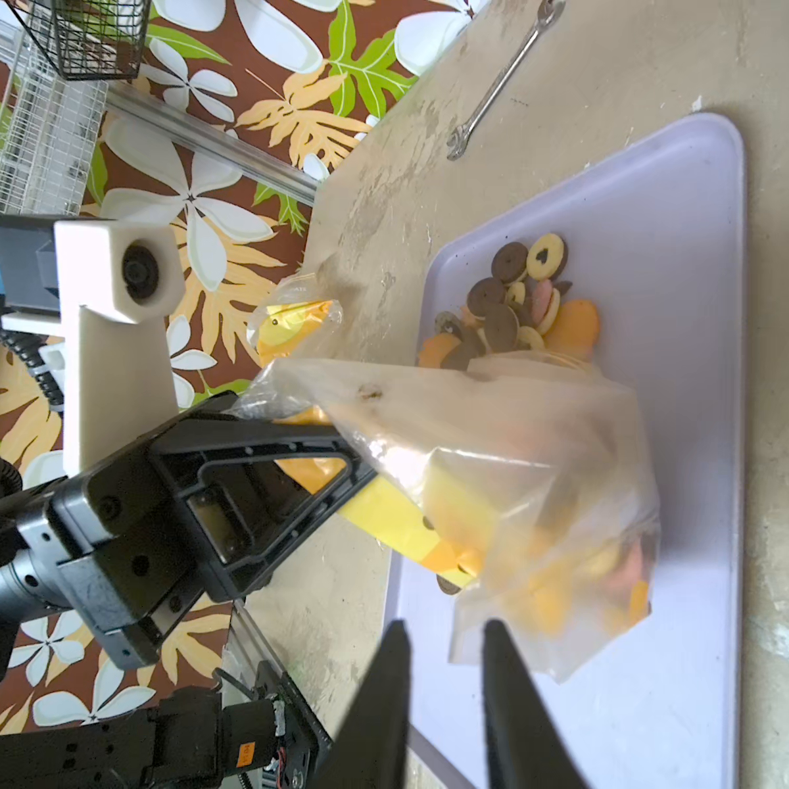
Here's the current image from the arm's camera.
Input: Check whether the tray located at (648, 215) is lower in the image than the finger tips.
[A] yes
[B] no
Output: B
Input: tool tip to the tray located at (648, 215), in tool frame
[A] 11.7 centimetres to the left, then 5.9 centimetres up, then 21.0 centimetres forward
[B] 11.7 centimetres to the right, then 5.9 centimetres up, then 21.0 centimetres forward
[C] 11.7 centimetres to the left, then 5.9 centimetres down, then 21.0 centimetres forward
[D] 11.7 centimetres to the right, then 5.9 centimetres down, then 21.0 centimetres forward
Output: B
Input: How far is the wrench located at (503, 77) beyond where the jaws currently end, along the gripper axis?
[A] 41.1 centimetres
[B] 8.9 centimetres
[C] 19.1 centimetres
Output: A
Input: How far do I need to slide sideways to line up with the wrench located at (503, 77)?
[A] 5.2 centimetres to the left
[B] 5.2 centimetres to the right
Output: B
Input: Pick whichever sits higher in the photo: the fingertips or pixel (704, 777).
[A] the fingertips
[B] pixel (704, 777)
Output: A
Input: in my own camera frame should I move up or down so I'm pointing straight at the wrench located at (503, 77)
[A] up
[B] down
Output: A
